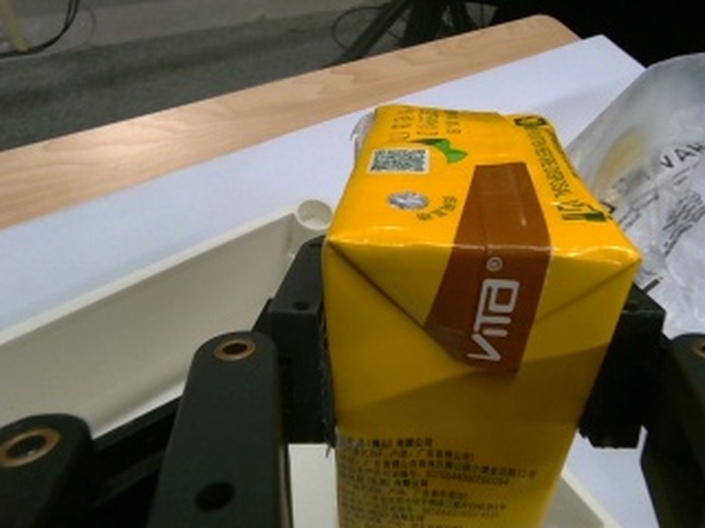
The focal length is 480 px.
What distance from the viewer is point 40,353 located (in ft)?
0.562

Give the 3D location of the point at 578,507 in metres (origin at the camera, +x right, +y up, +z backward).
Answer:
(0.083, -0.090, -0.168)

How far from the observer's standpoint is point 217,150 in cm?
35.9

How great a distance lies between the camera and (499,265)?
0.062 m

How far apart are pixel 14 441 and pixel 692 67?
508 millimetres

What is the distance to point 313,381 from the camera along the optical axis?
0.262 ft

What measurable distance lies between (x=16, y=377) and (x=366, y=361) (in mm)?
154

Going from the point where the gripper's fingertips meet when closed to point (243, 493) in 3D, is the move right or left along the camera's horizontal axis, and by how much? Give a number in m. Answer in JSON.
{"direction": "left", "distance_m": 0.031}

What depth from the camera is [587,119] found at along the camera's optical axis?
17.49 inches

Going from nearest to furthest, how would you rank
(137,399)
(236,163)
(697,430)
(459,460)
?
(697,430) → (459,460) → (137,399) → (236,163)

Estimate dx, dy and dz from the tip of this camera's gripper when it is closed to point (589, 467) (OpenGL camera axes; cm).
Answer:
(11.4, -11.3, -14.7)

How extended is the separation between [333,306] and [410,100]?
1.224 ft

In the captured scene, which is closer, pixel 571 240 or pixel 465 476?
pixel 571 240

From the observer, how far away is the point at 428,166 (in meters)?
0.081

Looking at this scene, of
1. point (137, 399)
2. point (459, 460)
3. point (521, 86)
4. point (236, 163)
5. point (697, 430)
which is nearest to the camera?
point (697, 430)

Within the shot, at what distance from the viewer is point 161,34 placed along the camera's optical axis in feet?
4.803

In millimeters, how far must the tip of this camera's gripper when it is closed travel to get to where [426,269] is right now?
47

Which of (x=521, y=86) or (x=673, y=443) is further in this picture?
(x=521, y=86)

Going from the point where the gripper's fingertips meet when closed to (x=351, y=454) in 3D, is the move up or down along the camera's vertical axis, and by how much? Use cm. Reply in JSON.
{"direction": "down", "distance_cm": 3.3}

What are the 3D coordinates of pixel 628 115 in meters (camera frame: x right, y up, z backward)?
(0.222, 0.120, -0.364)

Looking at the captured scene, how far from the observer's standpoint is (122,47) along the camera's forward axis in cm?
140.2

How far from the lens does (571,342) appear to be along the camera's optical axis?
6.8 cm

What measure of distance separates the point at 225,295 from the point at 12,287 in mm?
121

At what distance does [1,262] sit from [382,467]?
0.259 metres

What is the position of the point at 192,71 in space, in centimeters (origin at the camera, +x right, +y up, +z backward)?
(-45.0, 54.8, -139.9)

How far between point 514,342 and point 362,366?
0.023m

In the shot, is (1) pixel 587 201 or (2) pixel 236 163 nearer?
(1) pixel 587 201
